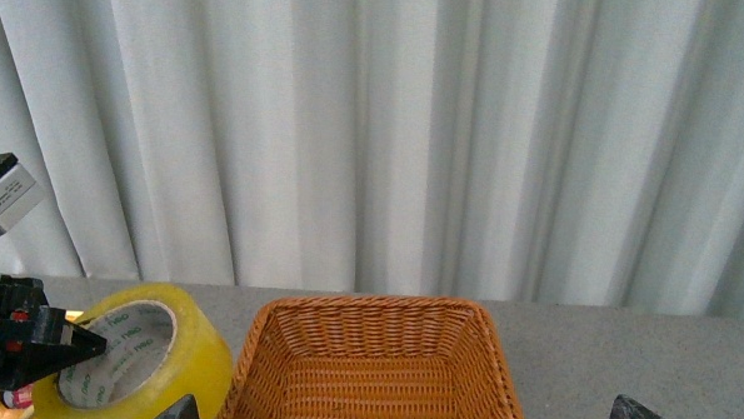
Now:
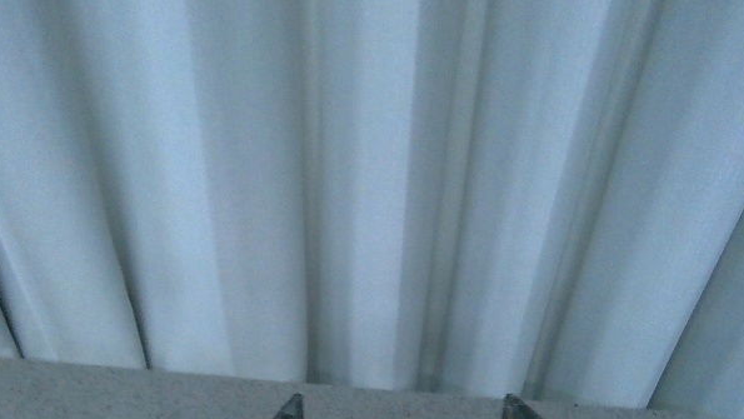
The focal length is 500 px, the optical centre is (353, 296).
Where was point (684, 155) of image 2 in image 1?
[620, 109]
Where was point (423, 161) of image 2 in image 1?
[440, 117]
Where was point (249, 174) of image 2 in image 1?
[322, 128]
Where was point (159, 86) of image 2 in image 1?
[266, 69]
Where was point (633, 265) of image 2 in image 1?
[592, 193]
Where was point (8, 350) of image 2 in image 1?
[133, 274]
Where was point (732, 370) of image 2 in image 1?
[672, 274]
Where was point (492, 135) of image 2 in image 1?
[487, 100]
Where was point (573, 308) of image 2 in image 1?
[552, 230]
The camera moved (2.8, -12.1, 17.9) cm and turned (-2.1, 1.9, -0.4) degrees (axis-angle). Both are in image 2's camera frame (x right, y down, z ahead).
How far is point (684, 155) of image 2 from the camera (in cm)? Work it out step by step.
Same point in image 1: (620, 109)
Lens distortion: small
Corrected for the turn = (620, 109) rotated by (2.1, -1.9, 0.4) degrees = (604, 93)
Parallax in x = 604 - 684 = -80 px
Pixels from centre = 604 - 353 = 251 px
Depth = (focal length * move right - pixels from centre * move ahead) / parallax = (500 * 2.8 - 251 * 17.9) / (-80) = (1400 - 4492.9) / (-80) = -3092.9 / (-80) = 38.7 cm
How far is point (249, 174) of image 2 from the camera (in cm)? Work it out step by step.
Same point in image 1: (322, 128)
Lens distortion: small
Corrected for the turn = (322, 128) rotated by (2.1, -1.9, 0.4) degrees = (306, 107)
Parallax in y = 107 - 174 = -67 px
Pixels from centre = 107 - 296 = -189 px
Depth = (focal length * move down - pixels from centre * move ahead) / parallax = (500 * (-12.1) - (-189) * 17.9) / (-67) = (-6050 - (-3383.1)) / (-67) = -2666.9 / (-67) = 39.8 cm
